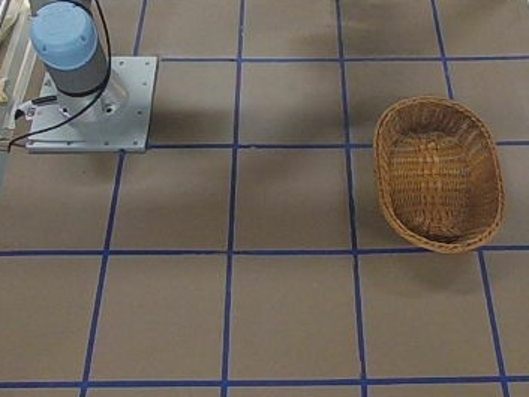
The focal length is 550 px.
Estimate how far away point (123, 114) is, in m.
1.204
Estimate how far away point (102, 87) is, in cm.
113.3
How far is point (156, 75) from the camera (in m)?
1.270
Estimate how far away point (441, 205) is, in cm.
108.6
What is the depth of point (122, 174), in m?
1.150
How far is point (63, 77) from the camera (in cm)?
107.1
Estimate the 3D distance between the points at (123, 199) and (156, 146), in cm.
14.0
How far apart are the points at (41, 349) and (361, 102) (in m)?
0.806
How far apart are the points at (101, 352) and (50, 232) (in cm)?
26.7
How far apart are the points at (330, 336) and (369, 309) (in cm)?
8.7
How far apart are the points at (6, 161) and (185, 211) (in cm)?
40.9
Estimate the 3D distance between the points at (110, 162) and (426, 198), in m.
0.656
